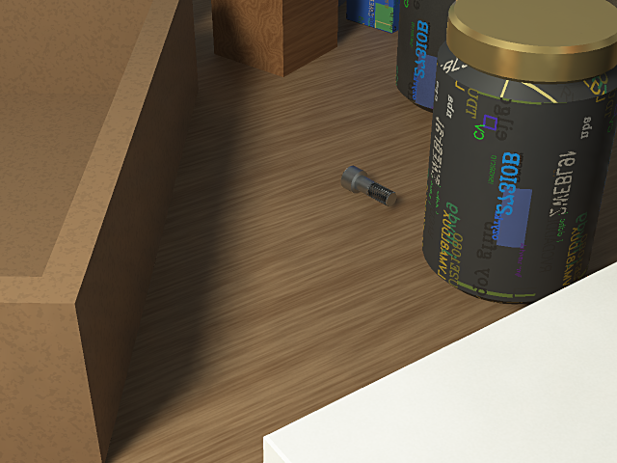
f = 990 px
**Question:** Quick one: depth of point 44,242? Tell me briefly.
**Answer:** Estimated at 458 millimeters.

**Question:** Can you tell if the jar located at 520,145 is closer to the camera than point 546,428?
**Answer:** No

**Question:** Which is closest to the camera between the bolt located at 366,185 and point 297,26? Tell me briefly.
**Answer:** The bolt located at 366,185 is in front.

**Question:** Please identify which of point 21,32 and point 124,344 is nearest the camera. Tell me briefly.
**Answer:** Point 124,344 is closer.

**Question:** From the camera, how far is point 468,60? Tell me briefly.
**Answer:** Looks like 374 millimeters.

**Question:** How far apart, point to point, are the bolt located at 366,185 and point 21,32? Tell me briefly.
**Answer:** Approximately 225 millimeters.

